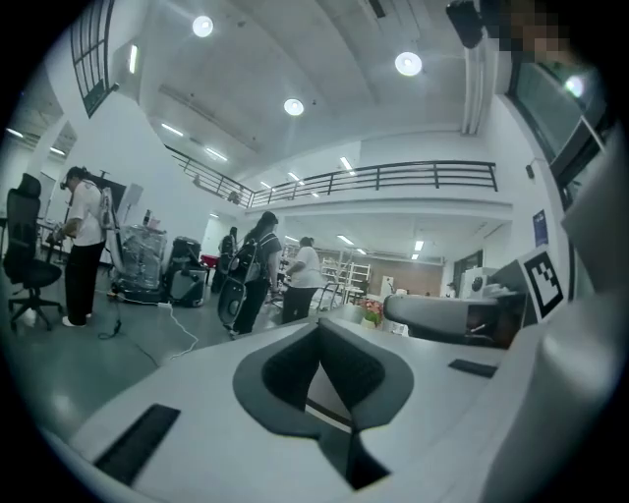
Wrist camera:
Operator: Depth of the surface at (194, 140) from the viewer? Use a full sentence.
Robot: The picture puts the surface at (194, 140) at a depth of 16.1 ft.
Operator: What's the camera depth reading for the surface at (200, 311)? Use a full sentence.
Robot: From where the picture was taken, the surface at (200, 311) is about 6.4 ft away.
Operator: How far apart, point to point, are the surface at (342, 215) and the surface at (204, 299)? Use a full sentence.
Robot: The direct distance between the surface at (342, 215) and the surface at (204, 299) works out to 11.6 ft.
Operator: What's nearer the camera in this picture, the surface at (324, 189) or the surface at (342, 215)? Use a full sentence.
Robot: Between the surface at (324, 189) and the surface at (342, 215), the lens is nearest to the surface at (342, 215).
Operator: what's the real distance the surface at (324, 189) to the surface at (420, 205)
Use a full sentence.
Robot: The surface at (324, 189) and the surface at (420, 205) are 8.7 ft apart.
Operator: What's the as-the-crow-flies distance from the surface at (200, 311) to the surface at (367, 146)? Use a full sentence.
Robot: Measured point to point, the surface at (200, 311) and the surface at (367, 146) are 18.0 ft apart.
